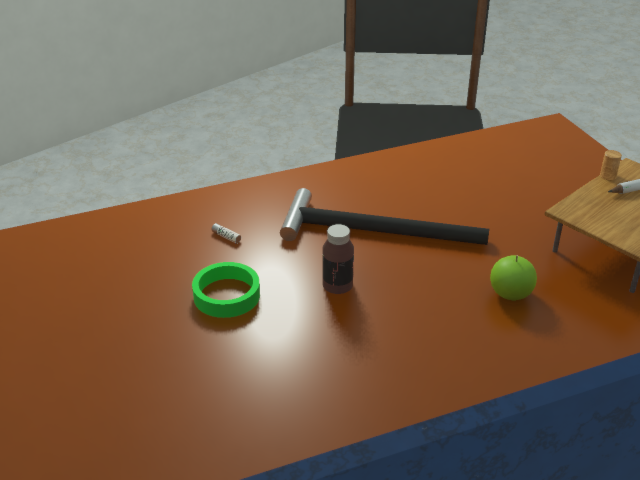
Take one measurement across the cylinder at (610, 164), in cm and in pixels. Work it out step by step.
Actual size ≈ 4.5 cm
Edge pixels: (607, 179), (614, 150)
Apparent size = sqrt((614 - 607)^2 + (179 - 150)^2) = 30 px
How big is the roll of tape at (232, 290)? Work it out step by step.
Actual size ≈ 9.1 cm
Edge pixels: (193, 290), (259, 290)
Apparent size = 259 - 193 = 66 px
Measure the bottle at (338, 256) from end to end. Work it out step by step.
Actual size ≈ 10.0 cm
Edge pixels: (338, 225), (338, 293)
Apparent size = 293 - 225 = 68 px
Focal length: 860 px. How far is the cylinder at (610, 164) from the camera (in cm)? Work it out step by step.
Depth = focal length * actual size / apparent size = 860 * 4.5 / 30 = 129.0 cm
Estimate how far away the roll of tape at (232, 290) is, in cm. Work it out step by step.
Depth = focal length * actual size / apparent size = 860 * 9.1 / 66 = 118.6 cm
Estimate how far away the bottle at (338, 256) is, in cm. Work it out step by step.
Depth = focal length * actual size / apparent size = 860 * 10.0 / 68 = 126.5 cm
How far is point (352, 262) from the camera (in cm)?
120.2
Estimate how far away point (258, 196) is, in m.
1.422
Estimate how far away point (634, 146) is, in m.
3.420
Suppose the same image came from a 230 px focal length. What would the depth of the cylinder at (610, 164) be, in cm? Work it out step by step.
Depth = focal length * actual size / apparent size = 230 * 4.5 / 30 = 34.5 cm
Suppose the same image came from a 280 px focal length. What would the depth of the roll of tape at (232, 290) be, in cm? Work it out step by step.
Depth = focal length * actual size / apparent size = 280 * 9.1 / 66 = 38.6 cm
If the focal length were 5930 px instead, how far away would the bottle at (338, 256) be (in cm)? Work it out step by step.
Depth = focal length * actual size / apparent size = 5930 * 10.0 / 68 = 872.1 cm
